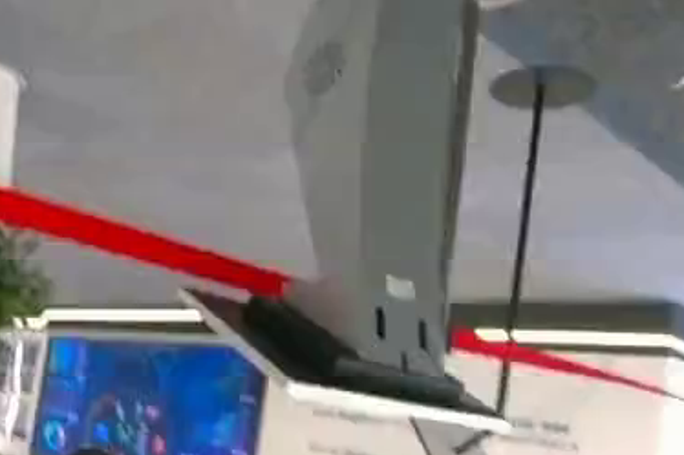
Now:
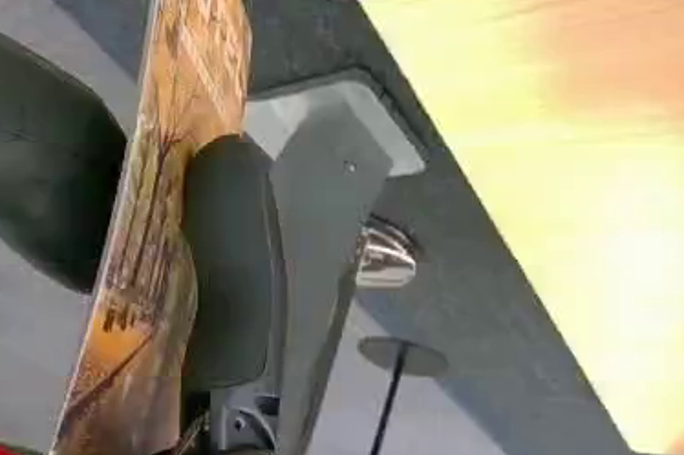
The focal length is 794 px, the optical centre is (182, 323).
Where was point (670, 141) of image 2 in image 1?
out of view
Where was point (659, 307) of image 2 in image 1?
out of view
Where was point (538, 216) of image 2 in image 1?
out of view
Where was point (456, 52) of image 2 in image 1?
out of view
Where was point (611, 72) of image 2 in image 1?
out of view
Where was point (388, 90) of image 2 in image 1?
out of view
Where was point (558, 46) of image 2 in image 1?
out of view
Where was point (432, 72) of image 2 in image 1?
out of view
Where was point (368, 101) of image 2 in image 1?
out of view
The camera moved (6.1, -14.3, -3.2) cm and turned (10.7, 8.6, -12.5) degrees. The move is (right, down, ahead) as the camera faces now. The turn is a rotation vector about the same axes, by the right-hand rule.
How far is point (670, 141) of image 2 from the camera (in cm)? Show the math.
In image 1: out of view, so can't triangulate
Depth by eye ≈ 28.4 cm
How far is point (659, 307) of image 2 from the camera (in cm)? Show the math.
In image 1: out of view, so can't triangulate
Depth by eye ≈ 38.4 cm
